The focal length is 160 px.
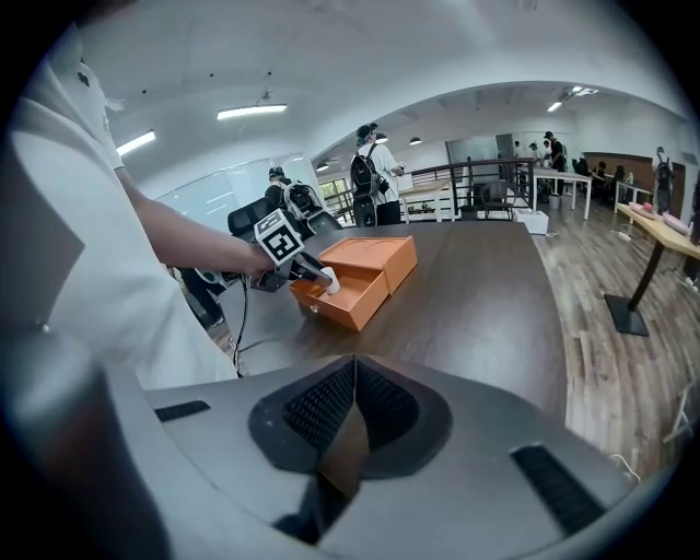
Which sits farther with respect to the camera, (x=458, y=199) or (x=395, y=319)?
(x=458, y=199)

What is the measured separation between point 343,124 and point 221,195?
3.006 m

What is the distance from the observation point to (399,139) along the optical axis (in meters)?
3.767

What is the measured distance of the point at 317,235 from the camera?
3.835 feet

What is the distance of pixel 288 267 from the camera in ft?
1.053

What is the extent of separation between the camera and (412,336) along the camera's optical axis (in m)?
0.257

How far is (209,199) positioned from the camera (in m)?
2.511

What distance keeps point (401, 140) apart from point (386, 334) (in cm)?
545.8

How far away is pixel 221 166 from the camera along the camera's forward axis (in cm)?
252.4

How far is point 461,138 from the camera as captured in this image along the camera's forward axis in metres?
3.451

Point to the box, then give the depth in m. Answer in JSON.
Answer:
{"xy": [372, 260], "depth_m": 0.381}

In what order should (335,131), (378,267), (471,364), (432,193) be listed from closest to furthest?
(471,364), (378,267), (432,193), (335,131)

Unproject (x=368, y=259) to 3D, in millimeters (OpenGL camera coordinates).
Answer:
(39, 42, -392)

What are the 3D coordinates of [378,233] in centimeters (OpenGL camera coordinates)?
(12.7, 20.5, -75.6)

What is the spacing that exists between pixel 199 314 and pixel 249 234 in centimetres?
266.0

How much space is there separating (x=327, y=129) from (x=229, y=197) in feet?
8.942

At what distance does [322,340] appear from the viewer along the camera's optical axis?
12.46 inches

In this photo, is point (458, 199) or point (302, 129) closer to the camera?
point (458, 199)
